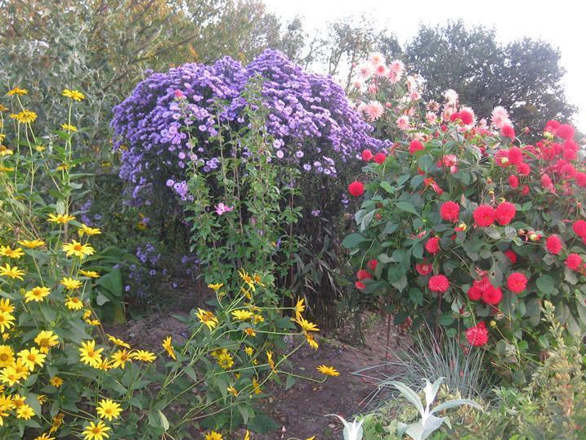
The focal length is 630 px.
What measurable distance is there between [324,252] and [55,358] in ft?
6.48

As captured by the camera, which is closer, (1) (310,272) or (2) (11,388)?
(2) (11,388)

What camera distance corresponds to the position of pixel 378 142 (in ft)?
14.4

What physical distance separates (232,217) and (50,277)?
3.78 feet

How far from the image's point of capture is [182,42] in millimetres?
9906

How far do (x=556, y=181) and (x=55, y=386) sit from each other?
96.9 inches

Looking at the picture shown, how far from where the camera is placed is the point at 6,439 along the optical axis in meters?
2.18

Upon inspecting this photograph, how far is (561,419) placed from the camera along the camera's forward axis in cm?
155

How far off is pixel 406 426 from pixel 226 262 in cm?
241

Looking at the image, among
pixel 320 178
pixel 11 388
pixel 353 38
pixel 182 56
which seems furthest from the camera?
pixel 353 38

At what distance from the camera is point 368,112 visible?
14.8 ft

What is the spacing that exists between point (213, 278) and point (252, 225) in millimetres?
346

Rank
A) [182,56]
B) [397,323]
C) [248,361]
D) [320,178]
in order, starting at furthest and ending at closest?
1. [182,56]
2. [320,178]
3. [397,323]
4. [248,361]

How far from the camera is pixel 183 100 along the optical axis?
3.35 m

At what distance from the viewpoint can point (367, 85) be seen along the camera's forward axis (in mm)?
5251

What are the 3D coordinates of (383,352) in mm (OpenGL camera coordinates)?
(586, -858, -4099)

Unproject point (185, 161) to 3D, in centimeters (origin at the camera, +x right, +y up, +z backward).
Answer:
(-61, 33, -355)

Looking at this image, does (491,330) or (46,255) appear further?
(491,330)

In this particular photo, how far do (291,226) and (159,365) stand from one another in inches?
45.0

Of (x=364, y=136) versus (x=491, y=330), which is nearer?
(x=491, y=330)

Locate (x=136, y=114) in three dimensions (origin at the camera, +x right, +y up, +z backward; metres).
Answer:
(-1.00, 0.67, -3.95)

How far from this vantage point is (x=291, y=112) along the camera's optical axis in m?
3.70

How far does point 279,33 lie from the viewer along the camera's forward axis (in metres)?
13.9
